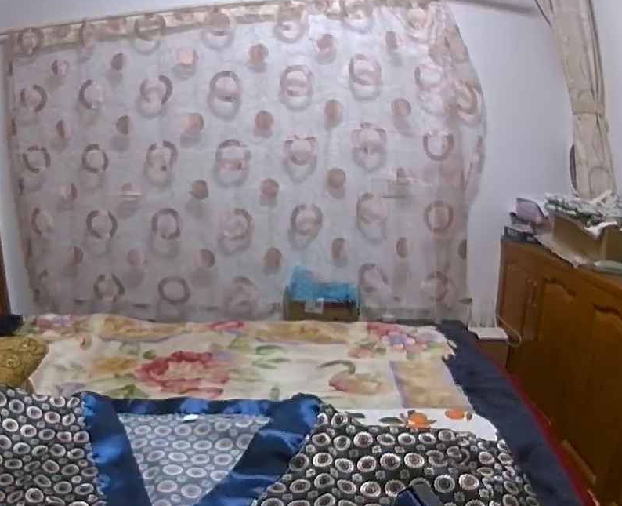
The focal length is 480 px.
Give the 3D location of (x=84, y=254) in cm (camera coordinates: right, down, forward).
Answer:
(-110.2, -1.7, 219.0)

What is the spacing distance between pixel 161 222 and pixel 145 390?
48.71 inches

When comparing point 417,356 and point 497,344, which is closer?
point 417,356

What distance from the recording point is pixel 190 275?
7.334 ft

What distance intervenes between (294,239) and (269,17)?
1062mm

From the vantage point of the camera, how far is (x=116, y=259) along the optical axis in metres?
2.202

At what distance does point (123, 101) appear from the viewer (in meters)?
2.095

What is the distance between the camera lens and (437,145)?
2.177 metres

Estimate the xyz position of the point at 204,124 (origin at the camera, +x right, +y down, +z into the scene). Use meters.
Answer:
(-0.460, -0.602, 2.142)

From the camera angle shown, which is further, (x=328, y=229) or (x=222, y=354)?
(x=328, y=229)

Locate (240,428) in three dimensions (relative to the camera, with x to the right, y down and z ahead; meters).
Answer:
(-0.063, 0.162, 0.424)

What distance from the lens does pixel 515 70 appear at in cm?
216.0

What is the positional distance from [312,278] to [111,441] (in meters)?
1.882

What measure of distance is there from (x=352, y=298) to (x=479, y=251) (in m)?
0.707

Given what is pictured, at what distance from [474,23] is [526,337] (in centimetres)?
148.6

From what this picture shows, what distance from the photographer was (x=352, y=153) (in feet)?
7.213

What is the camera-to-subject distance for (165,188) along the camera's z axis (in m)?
2.170

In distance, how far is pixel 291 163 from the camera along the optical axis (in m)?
2.198

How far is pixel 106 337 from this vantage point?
139.6cm

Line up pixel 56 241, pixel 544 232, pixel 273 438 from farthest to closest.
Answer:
1. pixel 56 241
2. pixel 544 232
3. pixel 273 438

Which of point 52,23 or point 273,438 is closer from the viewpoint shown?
point 273,438

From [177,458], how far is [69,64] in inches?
89.07

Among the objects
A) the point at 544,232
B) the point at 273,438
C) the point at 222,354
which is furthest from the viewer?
the point at 544,232
